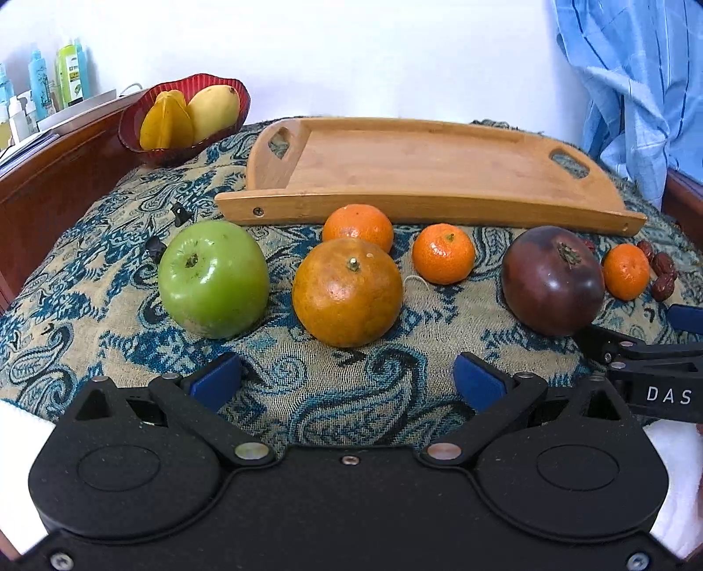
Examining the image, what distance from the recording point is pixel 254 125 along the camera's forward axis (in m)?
0.54

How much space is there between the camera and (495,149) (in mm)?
367

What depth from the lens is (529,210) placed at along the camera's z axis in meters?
0.21

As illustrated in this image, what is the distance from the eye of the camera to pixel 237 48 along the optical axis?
522 mm

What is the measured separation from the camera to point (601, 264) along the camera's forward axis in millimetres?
186

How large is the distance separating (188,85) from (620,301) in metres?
0.67

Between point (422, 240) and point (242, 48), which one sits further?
point (242, 48)

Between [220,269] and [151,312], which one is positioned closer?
[220,269]

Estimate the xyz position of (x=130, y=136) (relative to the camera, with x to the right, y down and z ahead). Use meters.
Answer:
(-0.331, -0.213, 0.380)

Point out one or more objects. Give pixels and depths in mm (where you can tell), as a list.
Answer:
- red bowl (146, 110)
- wooden tray (394, 157): 323 mm
- dark purple fruit (552, 282): 139 mm
- green apple (213, 278): 133 mm

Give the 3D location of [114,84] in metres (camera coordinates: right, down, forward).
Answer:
(-0.552, -0.454, 0.519)

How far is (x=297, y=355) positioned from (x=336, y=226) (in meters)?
0.08

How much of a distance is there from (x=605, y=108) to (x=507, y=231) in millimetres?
642

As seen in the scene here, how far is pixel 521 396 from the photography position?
0.08 meters

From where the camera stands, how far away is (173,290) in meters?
0.13

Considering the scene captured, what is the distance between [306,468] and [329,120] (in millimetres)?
429

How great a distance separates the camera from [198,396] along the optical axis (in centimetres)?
9.5

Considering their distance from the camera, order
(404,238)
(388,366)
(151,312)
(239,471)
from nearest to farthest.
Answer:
(239,471), (388,366), (151,312), (404,238)
